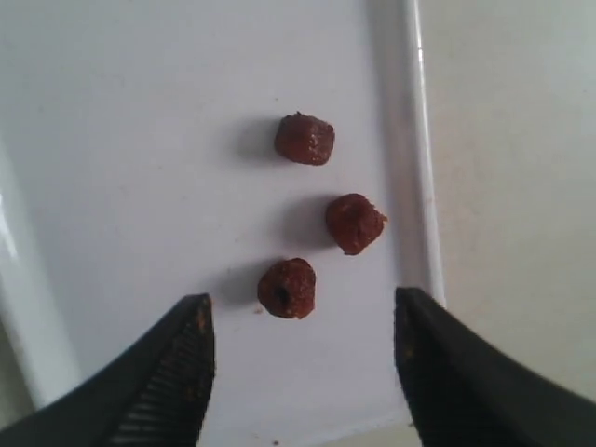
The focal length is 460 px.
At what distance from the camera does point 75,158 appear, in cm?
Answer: about 19.1 cm
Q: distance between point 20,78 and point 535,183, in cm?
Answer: about 24.1 cm
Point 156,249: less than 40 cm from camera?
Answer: yes
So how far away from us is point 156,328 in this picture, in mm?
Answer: about 97 mm
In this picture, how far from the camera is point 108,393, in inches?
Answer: about 2.9 in
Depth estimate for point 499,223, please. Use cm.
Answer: about 23.9 cm
